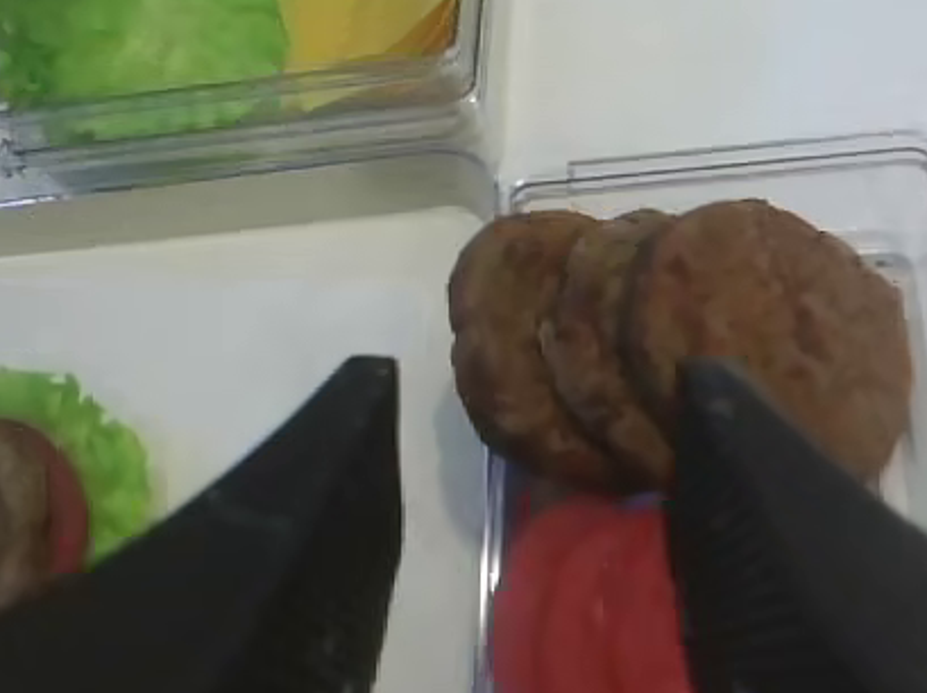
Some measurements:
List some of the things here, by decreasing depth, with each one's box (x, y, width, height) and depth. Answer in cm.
1. red tomato slice: [23, 426, 65, 149], 35.5 cm
2. brown burger patty: [621, 202, 290, 278], 32.7 cm
3. brown burger patty: [449, 211, 174, 278], 32.1 cm
4. brown burger patty: [539, 211, 134, 278], 31.1 cm

